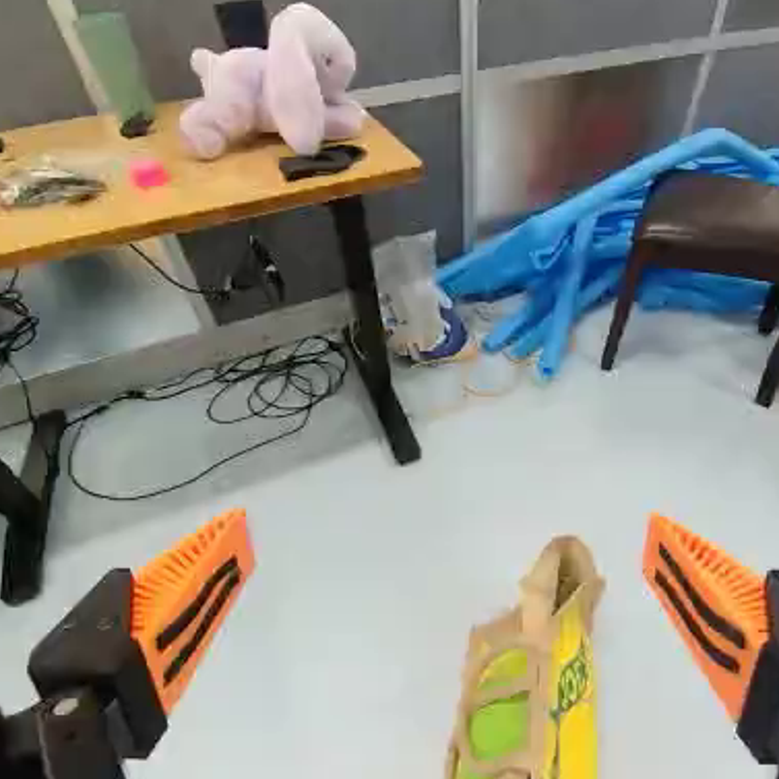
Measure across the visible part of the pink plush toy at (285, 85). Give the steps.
Actual size ≈ 28.3 cm
Endpoints: (183, 129), (354, 57)
Size in pixels = √((354 - 183)² + (129 - 57)²) = 186 px
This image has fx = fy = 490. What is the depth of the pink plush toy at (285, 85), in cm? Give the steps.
Depth = focal length × actual size / size in pixels = 490 × 28.3 / 186 = 74.6 cm
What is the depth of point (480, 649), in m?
0.899
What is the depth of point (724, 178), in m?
1.306
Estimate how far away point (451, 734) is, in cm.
83.6
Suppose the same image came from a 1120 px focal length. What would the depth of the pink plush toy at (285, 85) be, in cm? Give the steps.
Depth = focal length × actual size / size in pixels = 1120 × 28.3 / 186 = 170.4 cm
